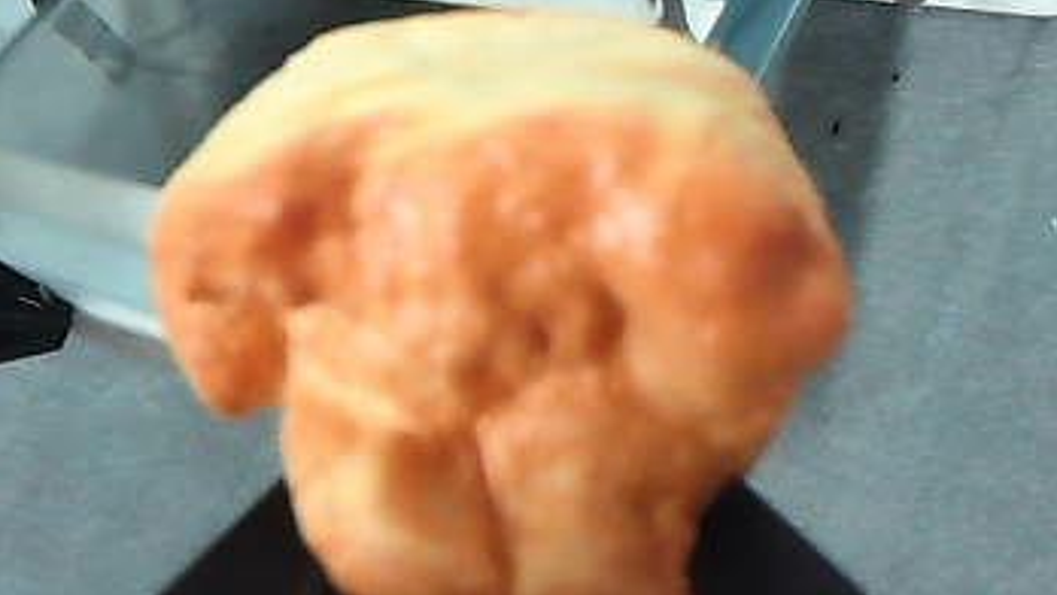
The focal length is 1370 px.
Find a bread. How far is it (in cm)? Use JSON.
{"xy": [520, 253], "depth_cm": 7.9}
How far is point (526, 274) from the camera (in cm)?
7.9
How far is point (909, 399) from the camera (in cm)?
35.2
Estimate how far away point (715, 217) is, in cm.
7.9
